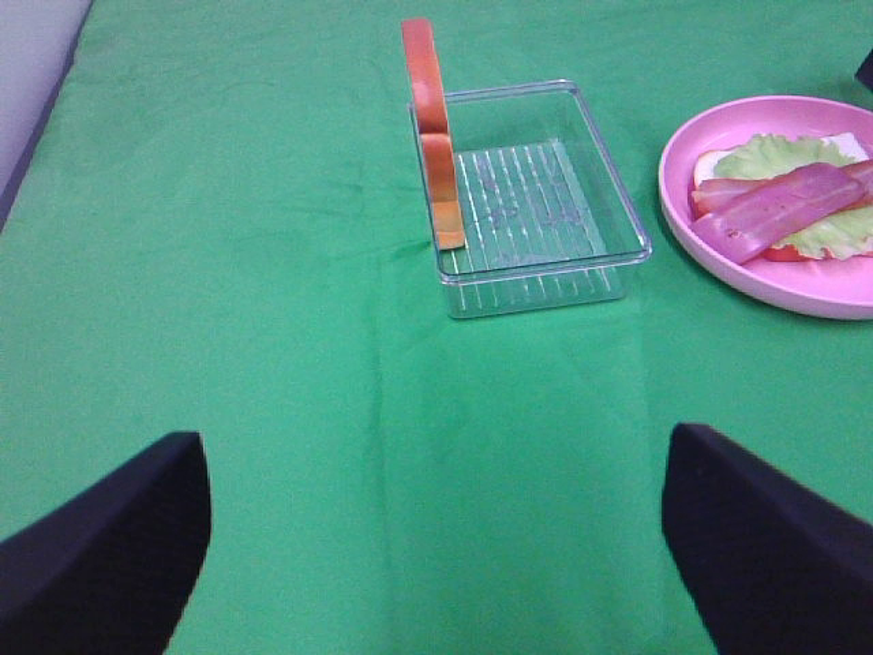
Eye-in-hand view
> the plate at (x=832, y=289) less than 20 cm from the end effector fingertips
Nope.
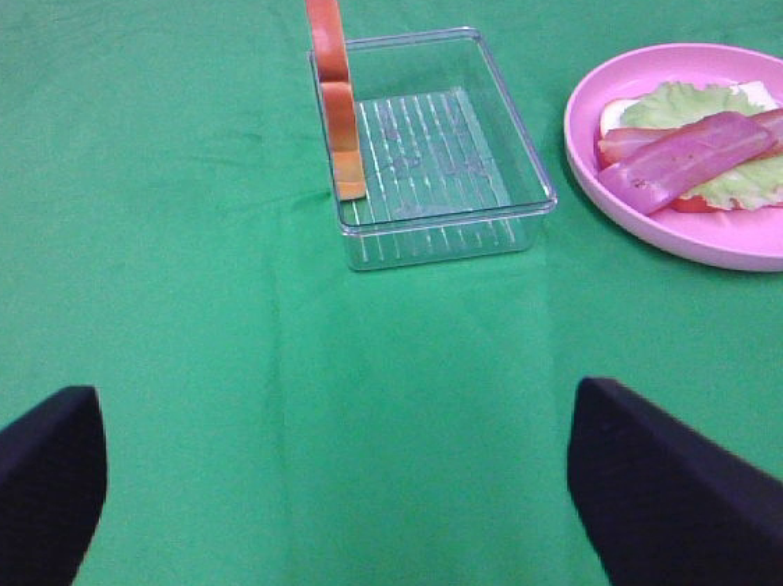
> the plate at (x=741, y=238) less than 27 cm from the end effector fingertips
Nope.
